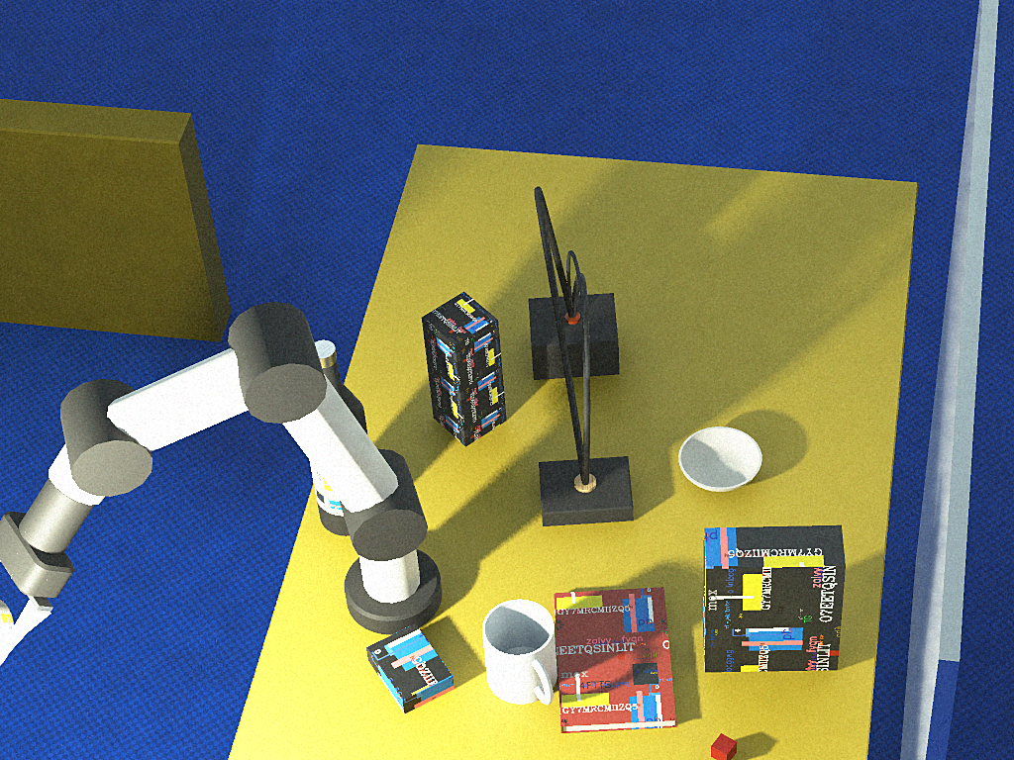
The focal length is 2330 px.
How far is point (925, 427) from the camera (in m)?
4.171
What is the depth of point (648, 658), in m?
2.765
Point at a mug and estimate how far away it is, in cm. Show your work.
Position in the image: (520, 652)
Opposite edges: (516, 599), (523, 703)
Size in the image = sqrt((523 - 516)^2 + (703 - 599)^2) = 104 px
Actual size ≈ 12.2 cm
Depth = focal length * actual size / size in the image = 2330 * 12.2 / 104 = 273.3 cm
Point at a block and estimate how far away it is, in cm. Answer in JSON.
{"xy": [723, 748], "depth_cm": 266.4}
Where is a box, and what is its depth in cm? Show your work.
Position in the image: (410, 668)
Opposite edges: (388, 636), (432, 700)
Size in the image = sqrt((432 - 388)^2 + (700 - 636)^2) = 78 px
Actual size ≈ 9.7 cm
Depth = focal length * actual size / size in the image = 2330 * 9.7 / 78 = 289.8 cm
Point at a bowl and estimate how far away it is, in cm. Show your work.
Position in the image: (720, 458)
Opposite edges: (678, 459), (761, 459)
Size in the image = 761 - 678 = 83 px
Actual size ≈ 10.6 cm
Depth = focal length * actual size / size in the image = 2330 * 10.6 / 83 = 297.6 cm
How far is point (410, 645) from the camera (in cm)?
278.1
